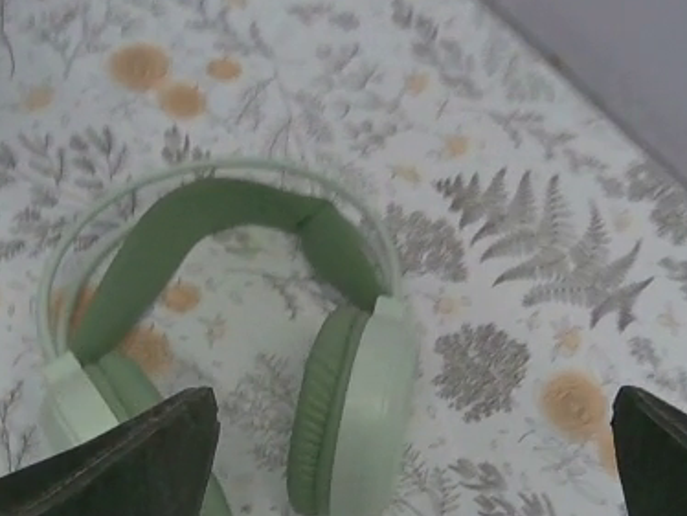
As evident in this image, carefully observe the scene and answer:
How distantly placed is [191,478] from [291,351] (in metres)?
0.284

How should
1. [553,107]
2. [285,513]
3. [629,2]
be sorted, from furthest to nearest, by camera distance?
[553,107], [629,2], [285,513]

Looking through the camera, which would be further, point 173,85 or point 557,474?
point 173,85

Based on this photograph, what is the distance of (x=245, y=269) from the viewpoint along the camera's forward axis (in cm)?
44.1

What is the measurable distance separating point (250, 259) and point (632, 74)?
12.05 inches

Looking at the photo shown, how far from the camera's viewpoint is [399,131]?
1.639ft

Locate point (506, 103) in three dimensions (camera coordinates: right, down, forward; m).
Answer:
(0.117, -0.111, 0.519)

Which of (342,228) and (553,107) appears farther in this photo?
(553,107)

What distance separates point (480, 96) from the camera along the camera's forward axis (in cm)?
52.1

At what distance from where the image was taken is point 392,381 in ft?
1.020

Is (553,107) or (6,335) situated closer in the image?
(6,335)

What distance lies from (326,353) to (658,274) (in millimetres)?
260

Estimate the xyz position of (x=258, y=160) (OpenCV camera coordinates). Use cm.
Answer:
(-5.3, -6.1, 47.3)

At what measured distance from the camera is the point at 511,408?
0.409 meters

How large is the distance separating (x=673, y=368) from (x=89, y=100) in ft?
1.348

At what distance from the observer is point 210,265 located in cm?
44.1

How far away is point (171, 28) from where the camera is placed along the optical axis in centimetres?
52.7

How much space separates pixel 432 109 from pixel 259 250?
16.4cm

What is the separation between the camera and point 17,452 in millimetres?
382

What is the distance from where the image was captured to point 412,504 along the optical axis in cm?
38.0

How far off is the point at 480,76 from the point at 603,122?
96mm

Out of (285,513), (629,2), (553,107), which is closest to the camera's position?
(285,513)

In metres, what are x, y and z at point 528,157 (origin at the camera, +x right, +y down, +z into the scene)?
(0.129, -0.070, 0.498)
